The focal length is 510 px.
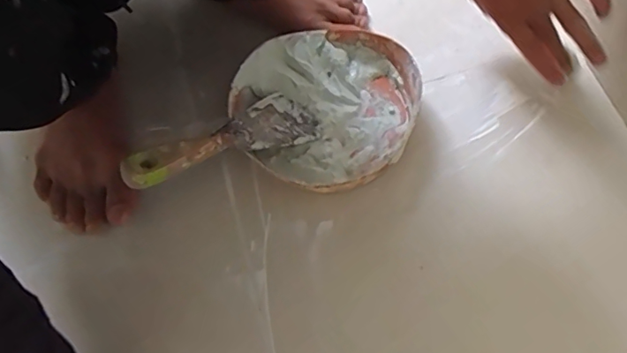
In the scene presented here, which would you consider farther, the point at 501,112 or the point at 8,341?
the point at 501,112

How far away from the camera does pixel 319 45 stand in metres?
0.531

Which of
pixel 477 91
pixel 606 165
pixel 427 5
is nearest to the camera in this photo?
pixel 606 165

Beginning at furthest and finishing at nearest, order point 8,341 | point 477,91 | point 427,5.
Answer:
1. point 427,5
2. point 477,91
3. point 8,341

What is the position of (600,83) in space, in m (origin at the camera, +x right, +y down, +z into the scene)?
(0.287, -0.093, 0.508)

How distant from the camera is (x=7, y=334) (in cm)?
37.4

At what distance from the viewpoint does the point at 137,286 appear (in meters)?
0.473

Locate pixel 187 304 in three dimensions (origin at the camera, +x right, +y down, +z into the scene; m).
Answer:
(-0.115, 0.116, 0.464)

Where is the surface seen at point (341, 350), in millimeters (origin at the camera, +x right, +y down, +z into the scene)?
(24, 150, 439)

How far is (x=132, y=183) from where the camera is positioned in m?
0.412

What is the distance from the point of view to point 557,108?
500mm

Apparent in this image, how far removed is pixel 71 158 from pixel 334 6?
1.034ft

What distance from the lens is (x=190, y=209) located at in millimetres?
497

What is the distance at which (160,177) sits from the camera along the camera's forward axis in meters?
0.417

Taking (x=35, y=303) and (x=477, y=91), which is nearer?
(x=35, y=303)

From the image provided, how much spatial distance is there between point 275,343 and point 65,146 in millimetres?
283

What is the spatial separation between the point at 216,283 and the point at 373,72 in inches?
10.51

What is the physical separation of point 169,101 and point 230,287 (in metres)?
0.222

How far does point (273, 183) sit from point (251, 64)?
12.4 cm

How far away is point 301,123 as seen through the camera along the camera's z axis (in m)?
0.510

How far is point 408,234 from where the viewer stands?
0.480 m

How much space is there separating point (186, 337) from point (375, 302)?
0.560 ft

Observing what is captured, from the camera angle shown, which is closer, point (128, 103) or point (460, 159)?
point (460, 159)
